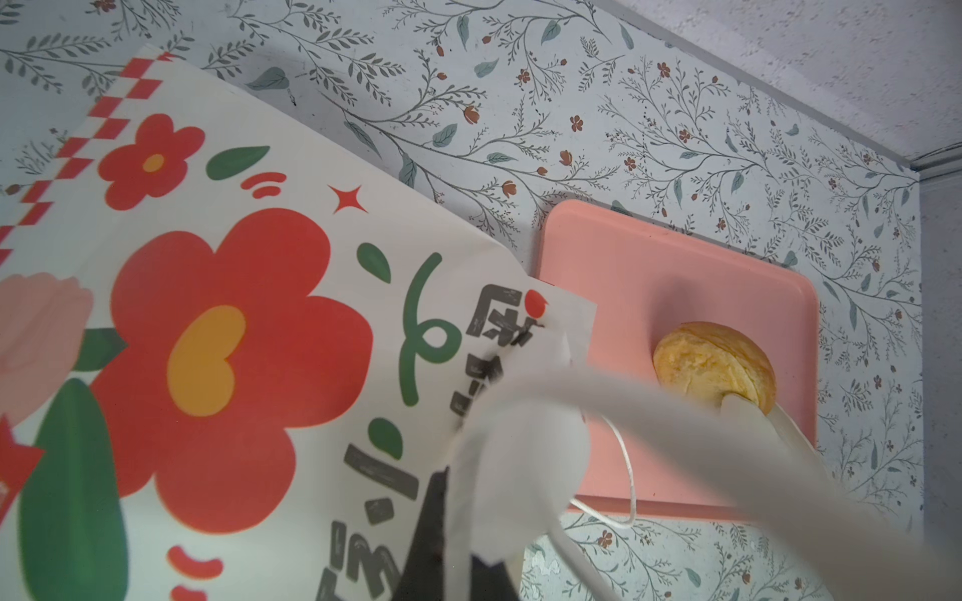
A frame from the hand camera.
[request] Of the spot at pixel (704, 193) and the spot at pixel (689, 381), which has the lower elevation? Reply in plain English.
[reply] The spot at pixel (704, 193) is lower.
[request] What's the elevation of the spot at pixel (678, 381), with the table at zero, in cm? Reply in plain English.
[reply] Its height is 3.6 cm.
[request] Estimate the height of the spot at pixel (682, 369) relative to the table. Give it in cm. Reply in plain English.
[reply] It's 4.1 cm up.
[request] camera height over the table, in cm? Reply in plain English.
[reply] It's 29.1 cm up.
